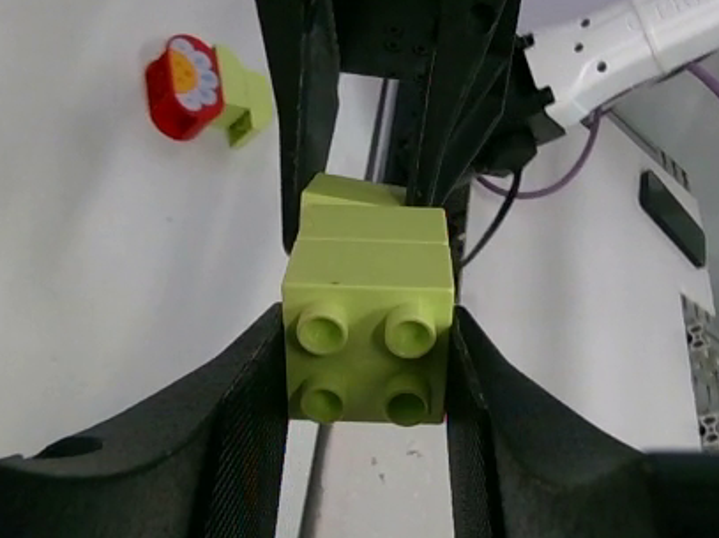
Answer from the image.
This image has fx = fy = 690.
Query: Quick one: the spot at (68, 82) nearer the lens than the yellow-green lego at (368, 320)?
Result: no
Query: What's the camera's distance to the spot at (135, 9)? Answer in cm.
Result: 48 cm
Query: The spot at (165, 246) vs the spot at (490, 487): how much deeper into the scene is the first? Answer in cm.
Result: 35 cm
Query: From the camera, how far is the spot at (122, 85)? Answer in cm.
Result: 45 cm
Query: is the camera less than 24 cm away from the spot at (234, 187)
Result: no
